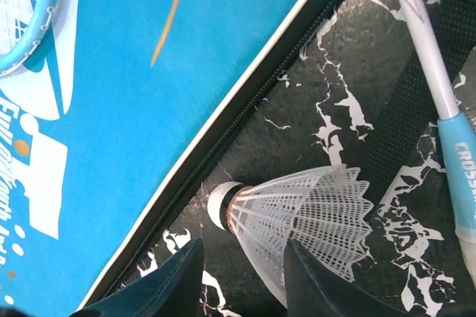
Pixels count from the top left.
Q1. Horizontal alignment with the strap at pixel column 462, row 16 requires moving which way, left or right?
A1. right

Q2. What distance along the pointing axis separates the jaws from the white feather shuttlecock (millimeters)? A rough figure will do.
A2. approximately 18 mm

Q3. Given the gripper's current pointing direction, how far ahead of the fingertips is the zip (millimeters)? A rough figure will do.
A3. approximately 61 mm

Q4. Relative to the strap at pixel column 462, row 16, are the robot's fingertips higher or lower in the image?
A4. lower

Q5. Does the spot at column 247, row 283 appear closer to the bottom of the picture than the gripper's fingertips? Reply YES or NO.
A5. YES

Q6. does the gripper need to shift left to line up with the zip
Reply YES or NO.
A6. YES

